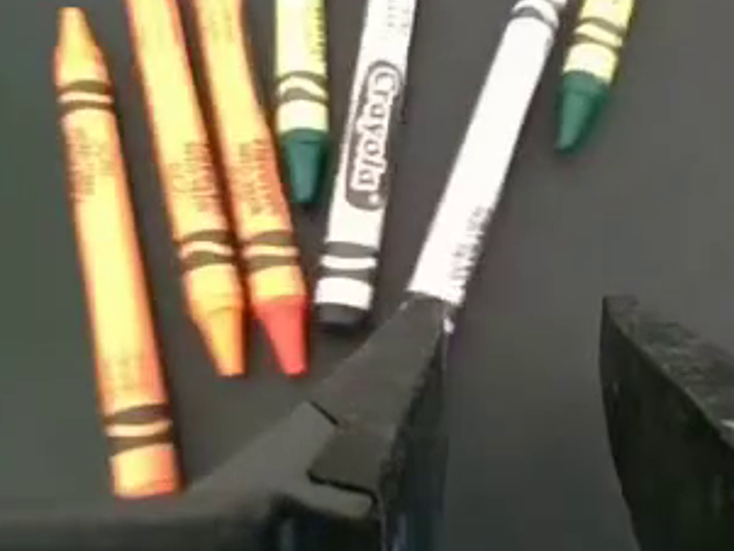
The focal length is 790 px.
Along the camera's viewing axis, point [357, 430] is 0.073m out.
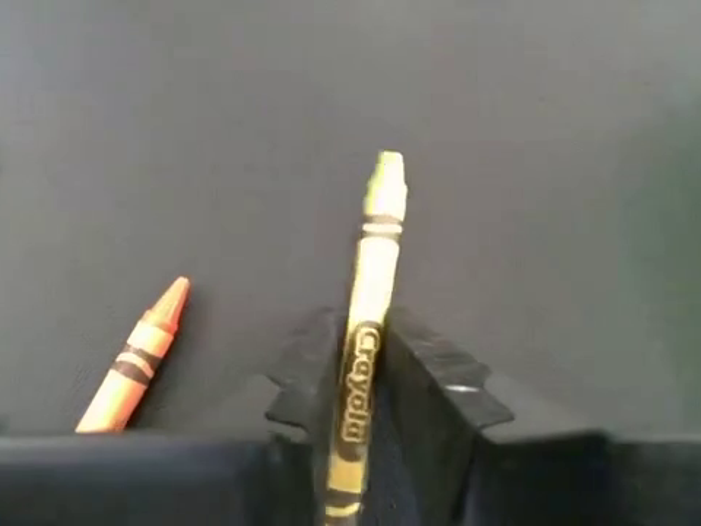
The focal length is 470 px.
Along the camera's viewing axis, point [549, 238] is 0.113m out.
